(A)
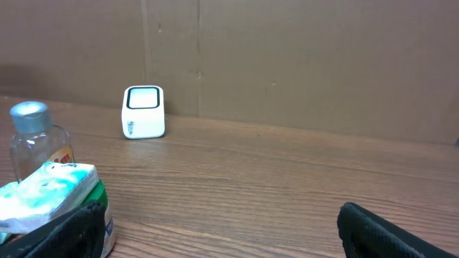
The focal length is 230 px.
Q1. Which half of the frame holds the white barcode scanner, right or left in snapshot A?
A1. Left

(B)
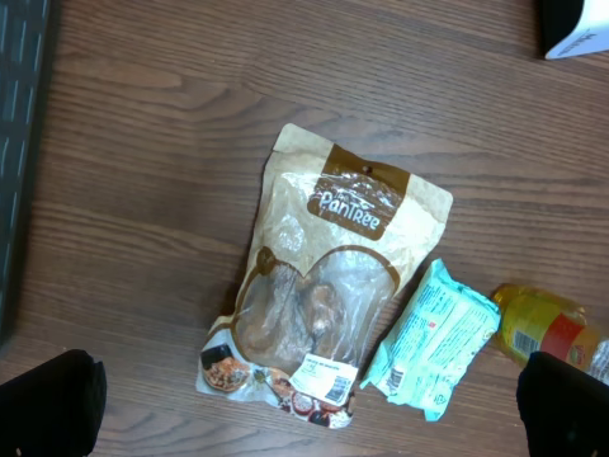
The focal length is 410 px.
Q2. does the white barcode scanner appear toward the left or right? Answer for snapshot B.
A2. Right

